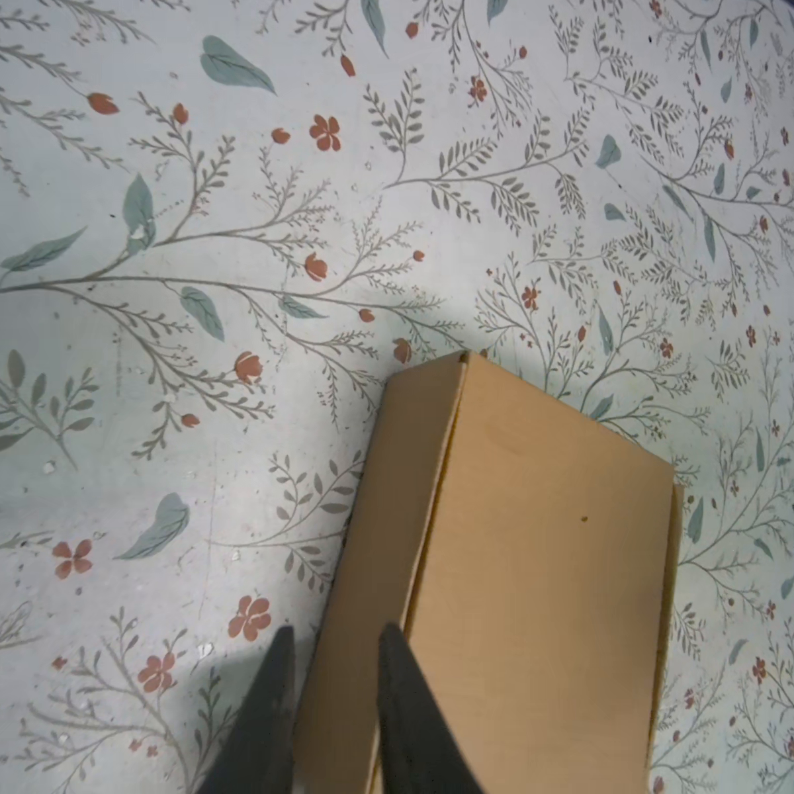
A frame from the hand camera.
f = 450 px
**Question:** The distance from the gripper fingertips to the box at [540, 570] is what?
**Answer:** The distance separating the box at [540, 570] from the fingertips is 4.1 inches.

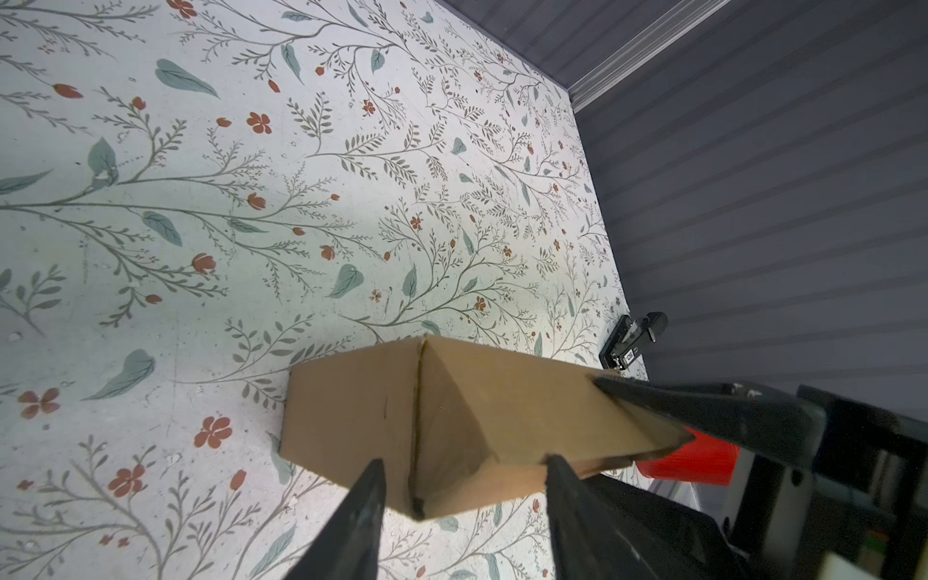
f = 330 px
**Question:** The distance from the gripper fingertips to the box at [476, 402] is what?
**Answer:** The distance separating the box at [476, 402] from the fingertips is 0.8 inches.

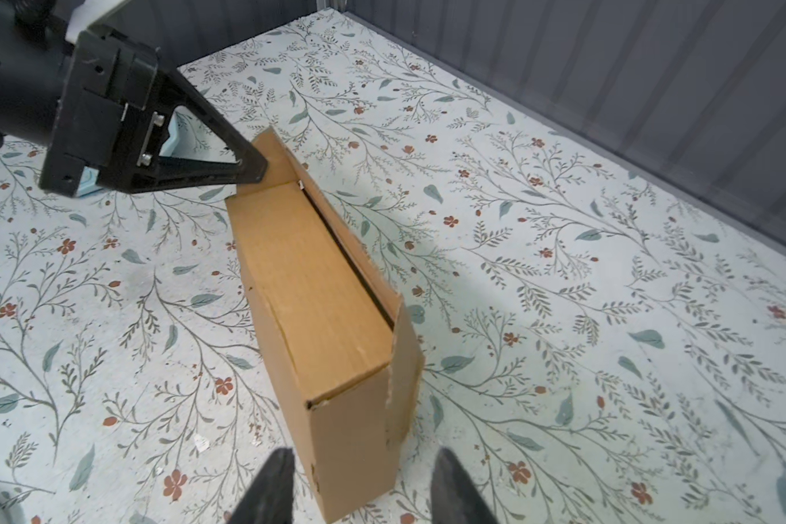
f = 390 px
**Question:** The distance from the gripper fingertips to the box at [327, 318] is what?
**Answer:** The distance separating the box at [327, 318] from the fingertips is 3.8 inches.

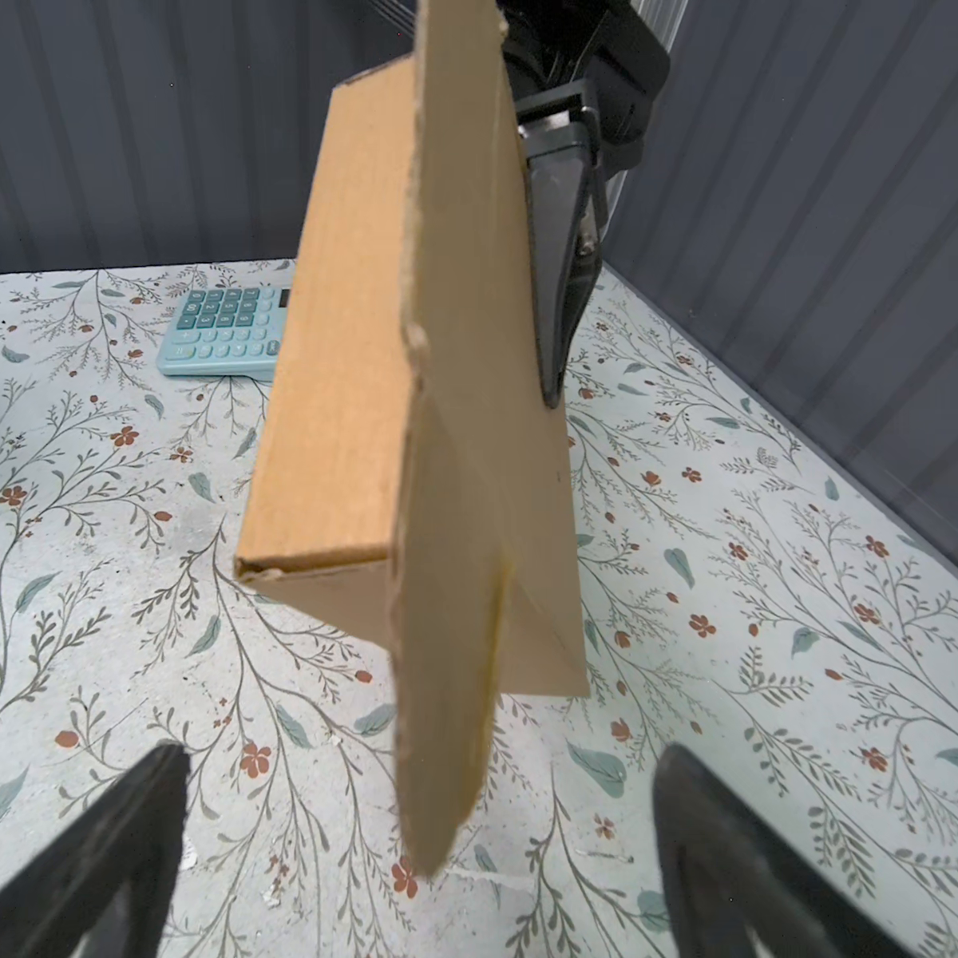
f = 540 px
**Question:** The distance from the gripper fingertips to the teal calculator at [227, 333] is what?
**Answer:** The distance separating the teal calculator at [227, 333] from the fingertips is 17.5 inches.

